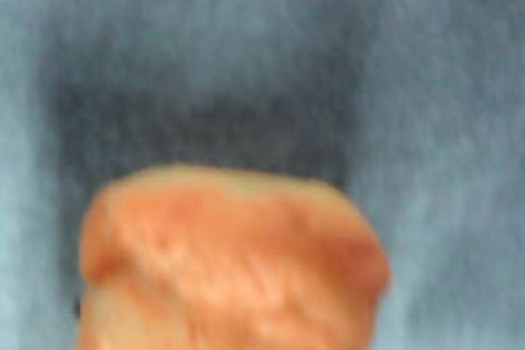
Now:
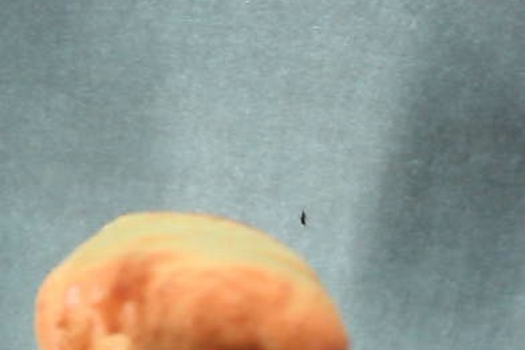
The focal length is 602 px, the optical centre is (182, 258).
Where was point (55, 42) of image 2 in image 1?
out of view
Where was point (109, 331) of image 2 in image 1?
moved
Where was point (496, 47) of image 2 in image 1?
out of view
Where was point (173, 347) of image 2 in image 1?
moved
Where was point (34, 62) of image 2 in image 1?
out of view
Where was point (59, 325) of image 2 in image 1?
moved
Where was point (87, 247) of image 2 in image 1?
moved
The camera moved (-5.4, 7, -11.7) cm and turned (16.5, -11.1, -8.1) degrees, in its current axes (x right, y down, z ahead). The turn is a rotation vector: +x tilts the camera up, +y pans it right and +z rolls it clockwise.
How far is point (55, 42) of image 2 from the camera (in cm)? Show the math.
Same point in image 1: out of view, so can't triangulate
Depth by eye ~ 29.5 cm
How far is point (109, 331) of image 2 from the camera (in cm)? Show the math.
Same point in image 1: it moved, so can't triangulate
Depth by eye ~ 8.6 cm
